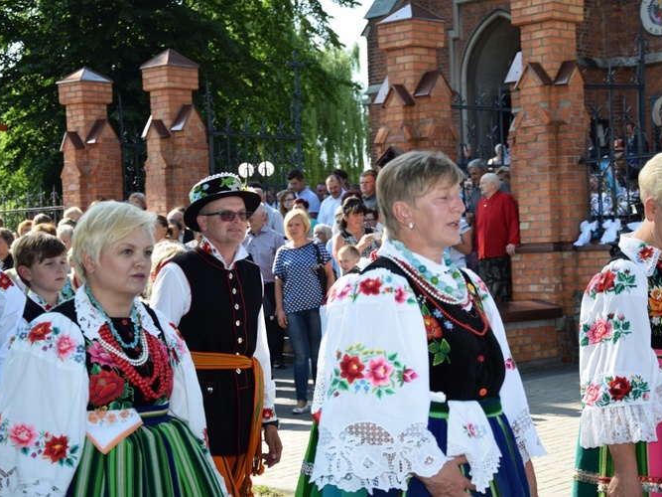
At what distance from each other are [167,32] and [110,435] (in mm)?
21995

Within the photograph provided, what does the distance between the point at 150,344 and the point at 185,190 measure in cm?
1130

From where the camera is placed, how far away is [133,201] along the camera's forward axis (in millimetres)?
14423

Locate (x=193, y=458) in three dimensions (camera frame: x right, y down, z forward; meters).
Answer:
(-0.51, 0.77, 4.05)

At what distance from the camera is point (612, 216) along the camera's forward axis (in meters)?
12.0

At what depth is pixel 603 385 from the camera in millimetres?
4246

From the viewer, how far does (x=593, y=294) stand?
4.36 metres

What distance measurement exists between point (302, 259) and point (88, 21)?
16.3 meters

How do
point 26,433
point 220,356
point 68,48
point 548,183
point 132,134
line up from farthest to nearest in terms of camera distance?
point 68,48 → point 132,134 → point 548,183 → point 220,356 → point 26,433

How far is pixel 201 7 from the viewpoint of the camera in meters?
26.8

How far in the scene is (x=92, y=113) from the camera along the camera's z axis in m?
17.0

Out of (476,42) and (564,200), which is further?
(476,42)

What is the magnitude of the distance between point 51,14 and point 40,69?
49.5 inches

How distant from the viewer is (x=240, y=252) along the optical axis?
562 cm

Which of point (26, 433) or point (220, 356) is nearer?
point (26, 433)

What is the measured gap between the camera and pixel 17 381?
3823 mm

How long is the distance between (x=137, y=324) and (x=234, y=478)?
157 centimetres

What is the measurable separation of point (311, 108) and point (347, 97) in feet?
6.81

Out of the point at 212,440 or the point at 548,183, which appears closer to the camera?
the point at 212,440

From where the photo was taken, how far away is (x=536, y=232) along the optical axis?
12202mm

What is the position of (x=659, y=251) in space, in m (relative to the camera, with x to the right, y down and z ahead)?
(1.31, 0.01, 4.35)

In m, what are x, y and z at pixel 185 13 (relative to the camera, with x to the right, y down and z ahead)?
(-3.28, -5.28, 24.75)

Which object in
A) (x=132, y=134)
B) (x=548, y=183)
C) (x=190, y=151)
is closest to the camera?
(x=548, y=183)
